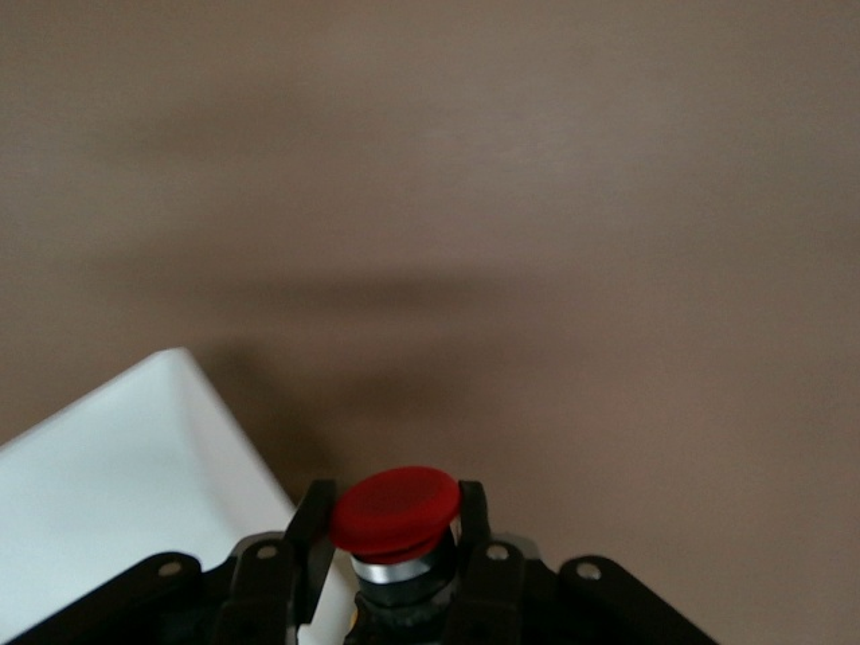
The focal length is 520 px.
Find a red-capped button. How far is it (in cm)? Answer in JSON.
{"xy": [395, 513], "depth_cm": 13.8}
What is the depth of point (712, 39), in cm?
37.5
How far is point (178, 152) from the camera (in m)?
0.408
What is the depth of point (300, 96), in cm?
39.6
